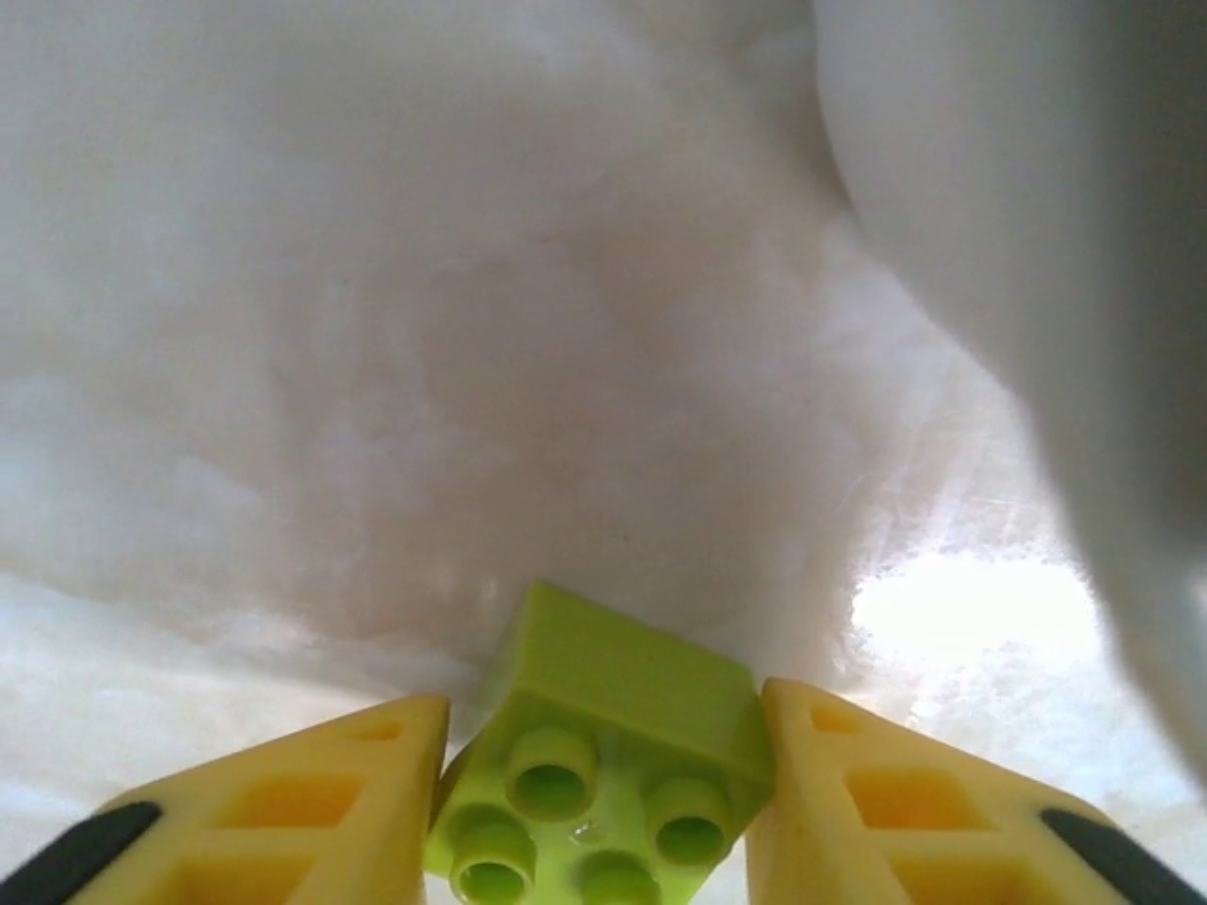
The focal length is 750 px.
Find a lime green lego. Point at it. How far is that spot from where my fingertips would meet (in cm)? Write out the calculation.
Where the fingertips would meet: pixel (597, 729), depth ~ 9.4 cm
Lime green lego: pixel (617, 772), depth ~ 8.0 cm
Ahead = object depth - fingertip depth = 8.0 - 9.4 = -1.4 cm
Right of the fingertips ~ 0.2 cm
Down from the fingertips ~ -0.1 cm
Total distance = sqrt(ahead**2 + right**2 + down**2) = sqrt((-1.4)**2 + 0.2**2 + (-0.1)**2) = 1.4 cm
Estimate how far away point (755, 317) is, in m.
0.078
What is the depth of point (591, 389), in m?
0.082
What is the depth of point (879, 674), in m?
0.096
